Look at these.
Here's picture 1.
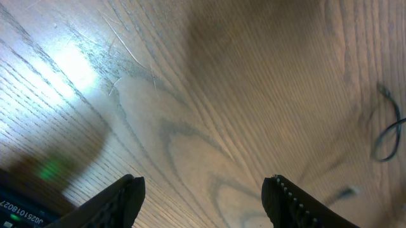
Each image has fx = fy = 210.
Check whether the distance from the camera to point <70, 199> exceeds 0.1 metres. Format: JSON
{"estimate": true}
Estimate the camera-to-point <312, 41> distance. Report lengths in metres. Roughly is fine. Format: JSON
{"estimate_m": 0.24}
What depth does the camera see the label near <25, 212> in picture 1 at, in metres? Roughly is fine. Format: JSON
{"estimate_m": 0.22}
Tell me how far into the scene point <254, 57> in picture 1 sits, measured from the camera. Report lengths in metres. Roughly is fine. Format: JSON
{"estimate_m": 0.23}
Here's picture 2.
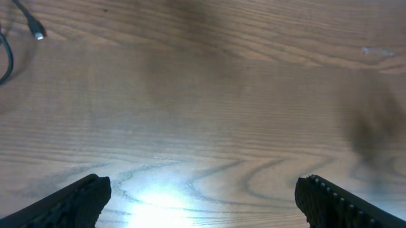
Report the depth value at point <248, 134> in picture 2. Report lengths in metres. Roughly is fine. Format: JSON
{"estimate_m": 0.36}
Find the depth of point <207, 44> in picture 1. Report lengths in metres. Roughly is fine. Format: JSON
{"estimate_m": 0.21}
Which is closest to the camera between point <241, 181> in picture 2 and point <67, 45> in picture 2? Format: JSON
{"estimate": "point <67, 45> in picture 2"}
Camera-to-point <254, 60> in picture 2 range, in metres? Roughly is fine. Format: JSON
{"estimate_m": 0.37}
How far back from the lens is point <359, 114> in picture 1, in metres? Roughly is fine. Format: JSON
{"estimate_m": 0.30}
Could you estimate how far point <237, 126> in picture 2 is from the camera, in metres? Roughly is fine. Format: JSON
{"estimate_m": 0.36}
